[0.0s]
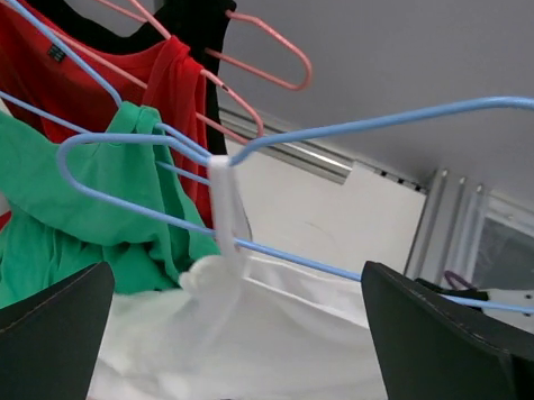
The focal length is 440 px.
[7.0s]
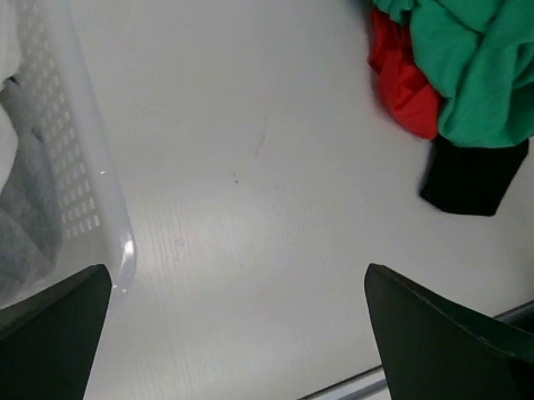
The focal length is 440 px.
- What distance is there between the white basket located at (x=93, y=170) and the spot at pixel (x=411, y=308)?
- 18.7 centimetres
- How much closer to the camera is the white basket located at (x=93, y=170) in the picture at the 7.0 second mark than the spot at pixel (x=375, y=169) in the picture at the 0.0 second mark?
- 49.6 centimetres
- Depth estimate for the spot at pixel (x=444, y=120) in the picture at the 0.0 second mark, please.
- 66.1 centimetres
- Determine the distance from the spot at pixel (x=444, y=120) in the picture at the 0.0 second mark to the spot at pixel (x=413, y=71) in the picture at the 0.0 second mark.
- 9.3 centimetres
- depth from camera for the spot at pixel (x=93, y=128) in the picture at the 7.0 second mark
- 23.9 centimetres
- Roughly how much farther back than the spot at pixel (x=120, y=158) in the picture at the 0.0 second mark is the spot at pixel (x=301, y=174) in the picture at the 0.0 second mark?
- 40.5 centimetres
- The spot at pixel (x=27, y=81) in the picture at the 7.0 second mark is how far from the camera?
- 27.7 centimetres
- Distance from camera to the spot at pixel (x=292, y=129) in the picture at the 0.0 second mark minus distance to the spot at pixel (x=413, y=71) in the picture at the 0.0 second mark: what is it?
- 10.7 centimetres
